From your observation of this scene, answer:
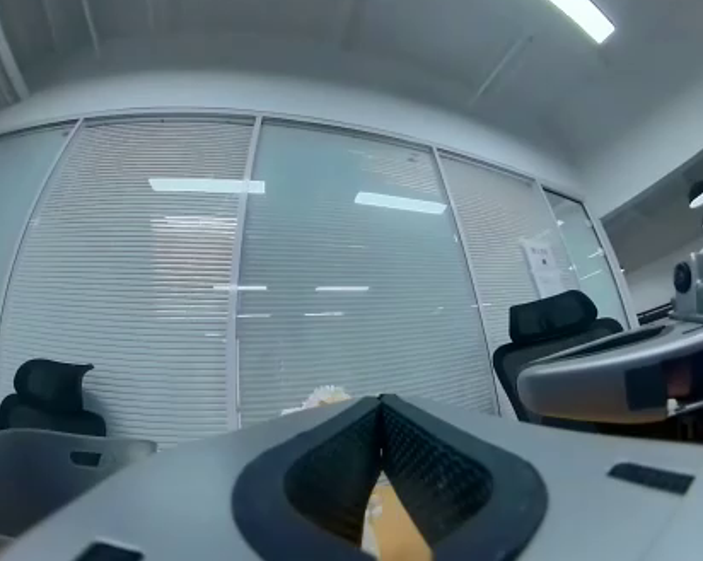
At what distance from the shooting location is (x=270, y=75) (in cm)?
134.9

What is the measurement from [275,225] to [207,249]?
284 millimetres

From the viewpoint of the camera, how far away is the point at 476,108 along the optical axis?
1.899 m

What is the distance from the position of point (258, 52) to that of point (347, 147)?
113.6cm

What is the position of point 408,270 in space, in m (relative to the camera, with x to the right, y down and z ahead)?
(0.254, -0.044, 1.123)

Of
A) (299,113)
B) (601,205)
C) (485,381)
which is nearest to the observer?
(485,381)

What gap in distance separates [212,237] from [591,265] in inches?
107.00

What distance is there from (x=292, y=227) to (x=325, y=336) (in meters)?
0.465

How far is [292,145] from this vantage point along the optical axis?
1203 mm

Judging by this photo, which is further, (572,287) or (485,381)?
(572,287)

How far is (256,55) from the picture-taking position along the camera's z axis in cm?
140.0

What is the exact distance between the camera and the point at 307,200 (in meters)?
1.113

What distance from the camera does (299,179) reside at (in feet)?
3.741

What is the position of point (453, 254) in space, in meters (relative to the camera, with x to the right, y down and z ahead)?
(0.507, -0.126, 1.222)

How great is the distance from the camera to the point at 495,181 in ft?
5.176

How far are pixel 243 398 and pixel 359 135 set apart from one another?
55.37 inches

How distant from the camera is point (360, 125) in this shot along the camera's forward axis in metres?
1.353

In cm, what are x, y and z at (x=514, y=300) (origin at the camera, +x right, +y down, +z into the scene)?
(87.3, 12.0, 123.2)

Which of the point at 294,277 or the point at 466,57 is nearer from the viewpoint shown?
the point at 294,277

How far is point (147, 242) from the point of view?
2.833 feet

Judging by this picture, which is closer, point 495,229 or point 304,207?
point 304,207

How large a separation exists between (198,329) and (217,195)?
56.4cm

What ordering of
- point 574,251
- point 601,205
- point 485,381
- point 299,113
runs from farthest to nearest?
point 601,205
point 574,251
point 299,113
point 485,381
